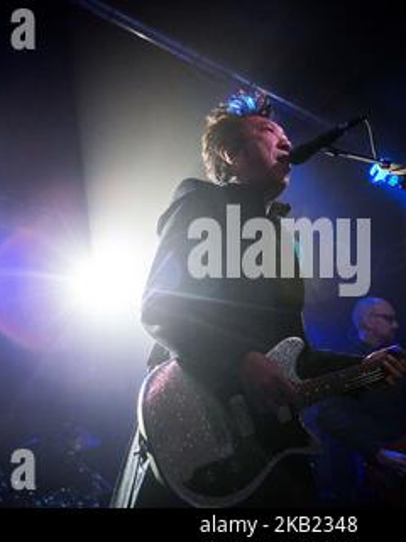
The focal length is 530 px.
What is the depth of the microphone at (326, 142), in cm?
249.0
